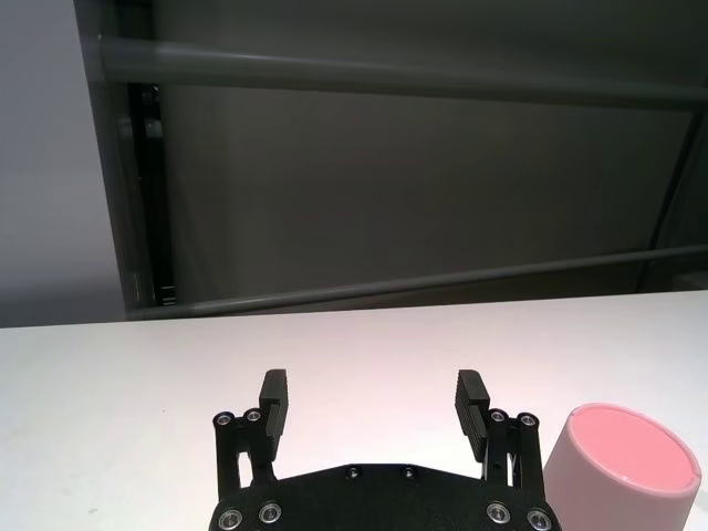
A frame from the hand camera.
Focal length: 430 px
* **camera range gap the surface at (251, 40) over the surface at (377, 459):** 435 mm
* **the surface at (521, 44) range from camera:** 904 mm
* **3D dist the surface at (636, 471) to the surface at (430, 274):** 894 mm
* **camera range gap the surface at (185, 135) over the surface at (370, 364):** 387 mm
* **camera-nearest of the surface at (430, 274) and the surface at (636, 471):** The surface at (636, 471)
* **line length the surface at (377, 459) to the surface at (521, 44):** 924 mm
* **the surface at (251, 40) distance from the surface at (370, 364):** 599 mm
